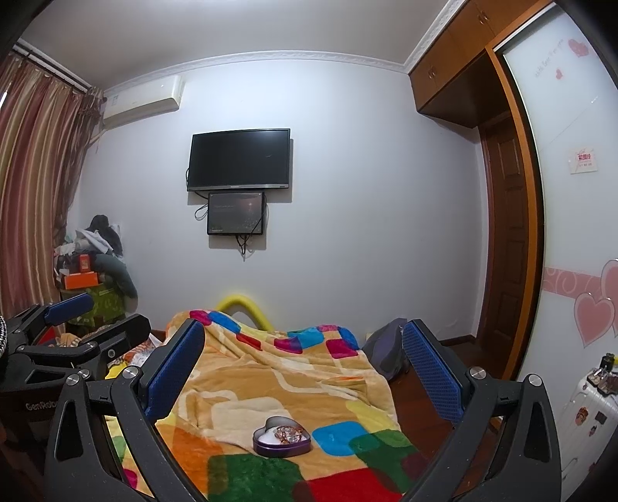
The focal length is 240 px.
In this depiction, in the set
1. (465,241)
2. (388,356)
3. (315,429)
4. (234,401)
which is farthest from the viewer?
(465,241)

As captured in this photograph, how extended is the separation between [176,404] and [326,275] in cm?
134.6

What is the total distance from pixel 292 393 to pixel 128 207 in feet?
6.18

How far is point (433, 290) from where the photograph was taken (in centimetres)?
169.9

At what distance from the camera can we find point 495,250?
1519mm

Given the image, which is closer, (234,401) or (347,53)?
(234,401)

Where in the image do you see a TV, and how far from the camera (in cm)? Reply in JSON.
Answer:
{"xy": [240, 159], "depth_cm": 149.9}

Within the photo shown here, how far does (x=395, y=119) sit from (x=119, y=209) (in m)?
2.38

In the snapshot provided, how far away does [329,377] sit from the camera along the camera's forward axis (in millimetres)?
680

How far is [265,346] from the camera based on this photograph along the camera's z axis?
0.89 m

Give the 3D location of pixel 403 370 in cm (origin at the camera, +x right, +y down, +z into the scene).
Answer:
(70.7, 79.6, 140.6)

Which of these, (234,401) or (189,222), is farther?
(189,222)

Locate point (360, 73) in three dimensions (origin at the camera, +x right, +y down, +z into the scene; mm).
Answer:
(506, -1543, 1540)

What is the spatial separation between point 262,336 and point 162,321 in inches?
46.30

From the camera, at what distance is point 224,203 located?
1.52 m

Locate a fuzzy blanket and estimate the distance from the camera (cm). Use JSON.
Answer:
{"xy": [270, 370], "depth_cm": 58.1}

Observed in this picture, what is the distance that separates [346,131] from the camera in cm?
157.9

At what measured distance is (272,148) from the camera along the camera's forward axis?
150.3 centimetres

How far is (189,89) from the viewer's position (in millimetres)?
1495
